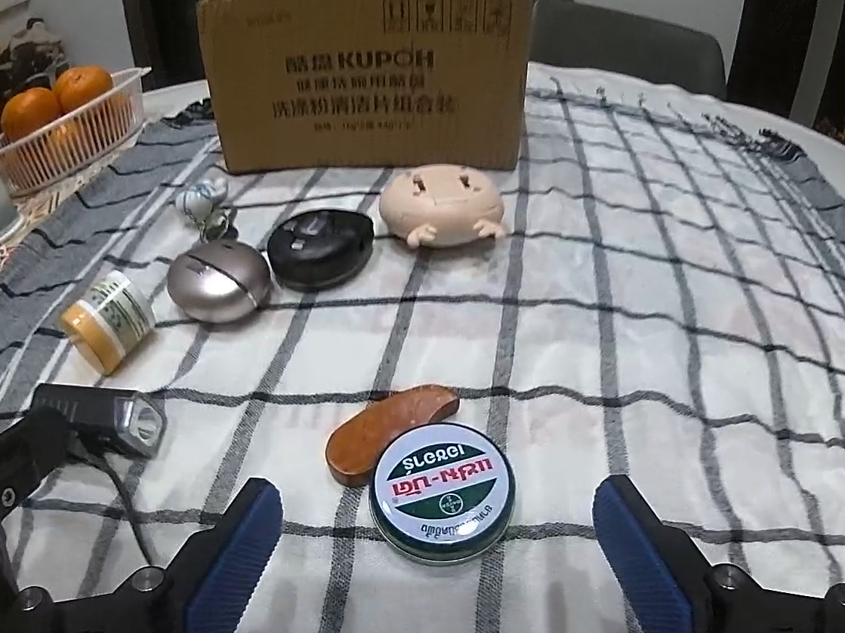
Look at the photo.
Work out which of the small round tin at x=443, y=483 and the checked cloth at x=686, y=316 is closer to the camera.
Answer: the small round tin
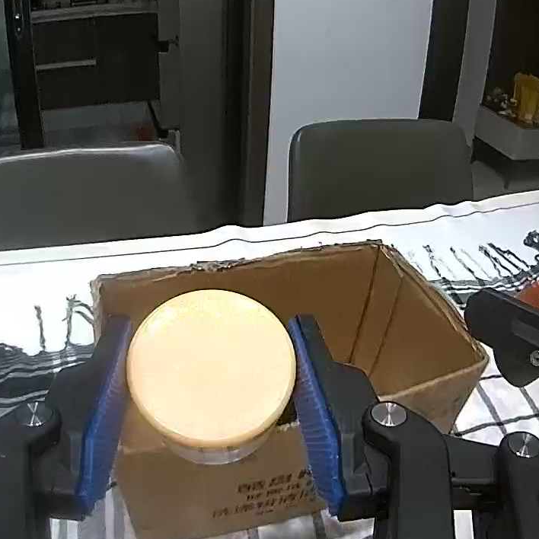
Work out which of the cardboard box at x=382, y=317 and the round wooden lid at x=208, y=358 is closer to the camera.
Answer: the round wooden lid
